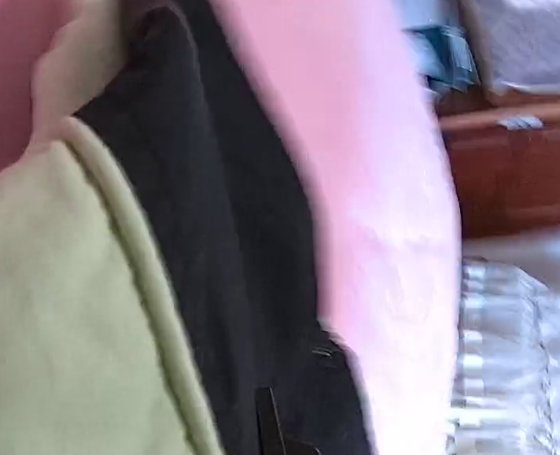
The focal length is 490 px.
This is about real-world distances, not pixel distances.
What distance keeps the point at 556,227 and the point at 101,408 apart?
3052mm

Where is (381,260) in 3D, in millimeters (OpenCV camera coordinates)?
(107, 33, 505)

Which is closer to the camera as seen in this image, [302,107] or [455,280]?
[302,107]

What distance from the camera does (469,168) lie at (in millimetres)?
2603

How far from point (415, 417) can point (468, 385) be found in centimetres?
93.0

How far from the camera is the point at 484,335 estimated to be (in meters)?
1.600

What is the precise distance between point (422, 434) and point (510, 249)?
7.358ft

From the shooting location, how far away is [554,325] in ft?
5.354

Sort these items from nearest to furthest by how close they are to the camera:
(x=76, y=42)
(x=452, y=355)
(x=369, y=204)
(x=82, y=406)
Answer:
(x=82, y=406), (x=76, y=42), (x=369, y=204), (x=452, y=355)

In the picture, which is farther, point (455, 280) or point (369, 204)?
point (455, 280)

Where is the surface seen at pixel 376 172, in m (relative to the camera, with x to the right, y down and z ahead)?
(0.108, -0.062, 0.536)

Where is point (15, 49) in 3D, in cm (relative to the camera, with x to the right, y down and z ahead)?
(-7.8, -5.7, 12.6)

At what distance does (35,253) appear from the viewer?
0.191 ft

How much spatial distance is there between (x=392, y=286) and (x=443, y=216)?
0.670m

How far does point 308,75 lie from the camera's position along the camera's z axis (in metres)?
0.372

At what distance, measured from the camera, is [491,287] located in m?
1.809

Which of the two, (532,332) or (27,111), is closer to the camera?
(27,111)

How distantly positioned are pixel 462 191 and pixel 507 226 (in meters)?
0.367

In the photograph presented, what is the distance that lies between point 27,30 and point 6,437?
13.1 cm

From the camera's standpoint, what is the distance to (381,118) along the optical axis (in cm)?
61.4

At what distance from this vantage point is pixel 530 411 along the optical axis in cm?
130.9

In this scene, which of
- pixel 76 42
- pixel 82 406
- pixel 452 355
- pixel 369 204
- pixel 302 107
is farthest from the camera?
pixel 452 355

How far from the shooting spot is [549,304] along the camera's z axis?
5.670 ft
